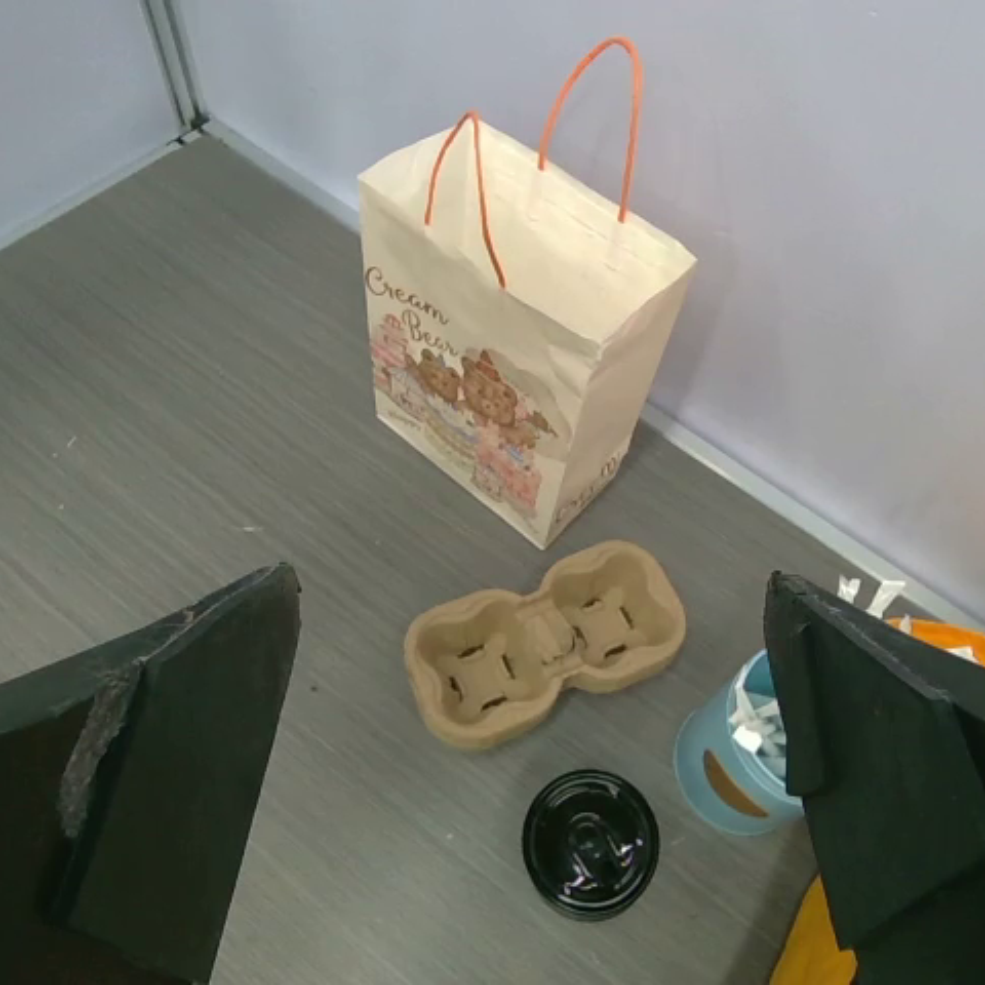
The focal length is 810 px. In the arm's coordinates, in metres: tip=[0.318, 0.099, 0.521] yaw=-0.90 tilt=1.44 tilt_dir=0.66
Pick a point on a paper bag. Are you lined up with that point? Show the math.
Paper bag: pixel (524, 298)
Going straight down, the gripper lands at: (445, 888)
Offset right in the image ≈ 0.019 m
Offset up in the image ≈ 0.309 m
Image right, in the arm's axes = (cos(yaw), sin(yaw)) = (cos(-0.90), sin(-0.90)) = (0.622, -0.783)
Image up, in the arm's axes = (-sin(yaw), cos(yaw)) = (0.783, 0.622)
Move = offset right * image right + offset up * image up = 0.019 * (0.622, -0.783) + 0.309 * (0.783, 0.622) = (0.254, 0.177) m
Goal = tip + move = (0.318, 0.099) + (0.254, 0.177) = (0.572, 0.276) m
Distance to move = sqrt(0.254^2 + 0.177^2) = 0.310 m
Lined up (within 0.02 m)? 0.310 >= 0.02, so no
